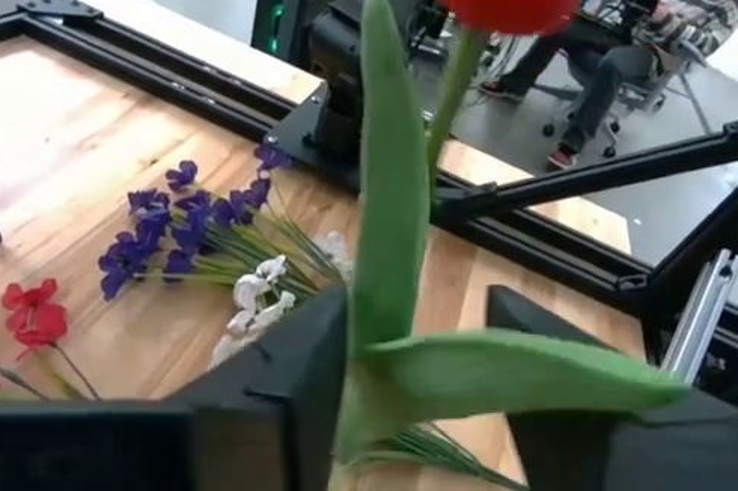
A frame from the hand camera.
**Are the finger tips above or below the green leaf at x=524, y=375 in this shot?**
Above

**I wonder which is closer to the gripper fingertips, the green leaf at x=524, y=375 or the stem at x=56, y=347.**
The green leaf

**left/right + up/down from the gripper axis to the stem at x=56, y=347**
Left 0.213 m; down 0.120 m

